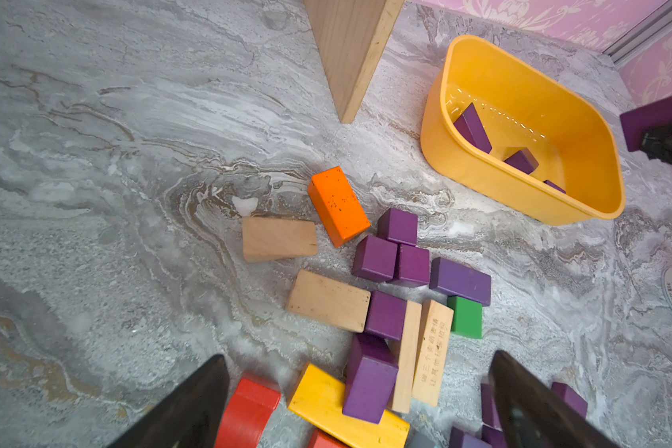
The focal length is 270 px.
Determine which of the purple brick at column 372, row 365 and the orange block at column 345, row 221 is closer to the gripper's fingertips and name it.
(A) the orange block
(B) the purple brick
(B) the purple brick

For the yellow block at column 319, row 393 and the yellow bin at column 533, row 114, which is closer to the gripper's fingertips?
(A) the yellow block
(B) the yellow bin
(A) the yellow block

